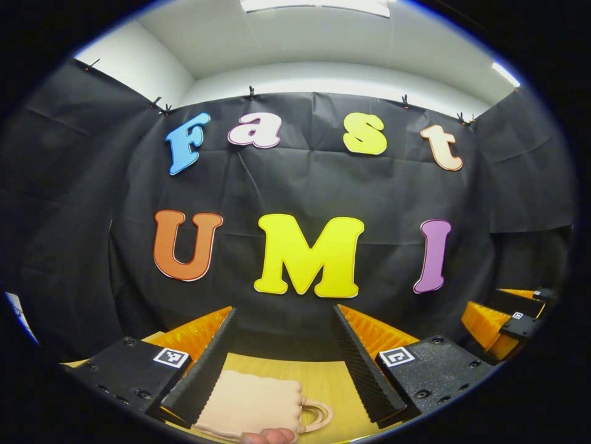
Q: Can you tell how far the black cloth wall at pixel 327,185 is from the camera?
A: Depth: 62 centimetres.
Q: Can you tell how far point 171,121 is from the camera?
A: Depth: 71 centimetres.
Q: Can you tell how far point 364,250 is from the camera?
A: Depth: 57 centimetres.
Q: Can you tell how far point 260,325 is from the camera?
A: Depth: 53 centimetres.
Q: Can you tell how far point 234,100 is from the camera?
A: Depth: 72 centimetres.
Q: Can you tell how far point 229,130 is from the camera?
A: Depth: 68 centimetres.
